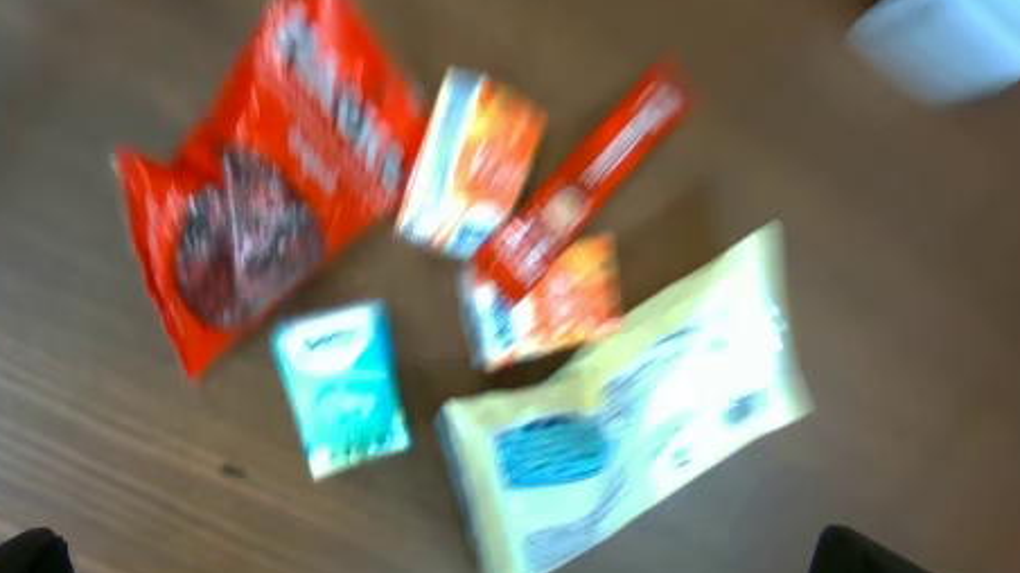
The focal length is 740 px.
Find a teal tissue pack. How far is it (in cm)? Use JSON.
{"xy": [332, 344], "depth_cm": 34.2}
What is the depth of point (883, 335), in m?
0.463
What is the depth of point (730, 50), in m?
0.402
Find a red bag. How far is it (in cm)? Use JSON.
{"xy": [283, 181], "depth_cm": 30.3}
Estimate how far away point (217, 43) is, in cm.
33.5
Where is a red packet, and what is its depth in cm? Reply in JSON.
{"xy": [517, 253], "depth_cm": 35.6}
